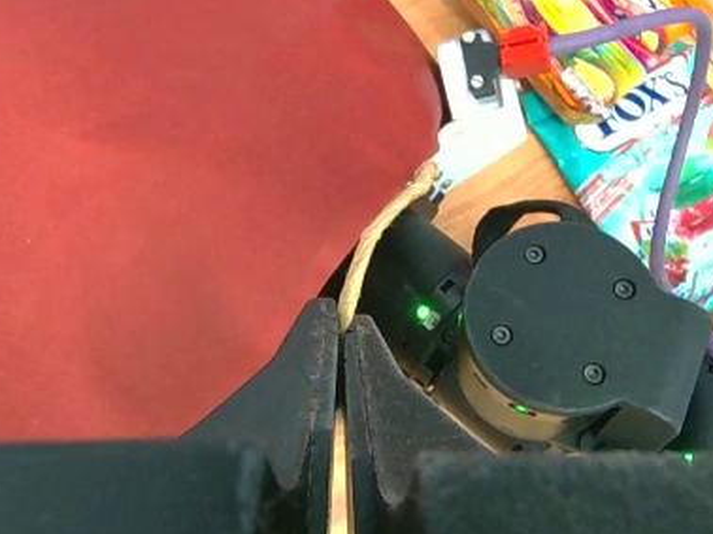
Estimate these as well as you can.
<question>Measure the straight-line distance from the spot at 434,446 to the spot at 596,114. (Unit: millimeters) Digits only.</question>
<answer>402</answer>
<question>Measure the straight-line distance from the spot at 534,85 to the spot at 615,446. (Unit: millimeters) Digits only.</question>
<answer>287</answer>
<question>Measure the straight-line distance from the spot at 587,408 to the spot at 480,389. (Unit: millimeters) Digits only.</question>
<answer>32</answer>
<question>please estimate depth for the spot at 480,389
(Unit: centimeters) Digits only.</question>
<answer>22.2</answer>
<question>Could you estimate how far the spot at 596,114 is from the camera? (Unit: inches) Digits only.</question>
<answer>17.4</answer>
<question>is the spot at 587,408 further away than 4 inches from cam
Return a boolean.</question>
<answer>true</answer>
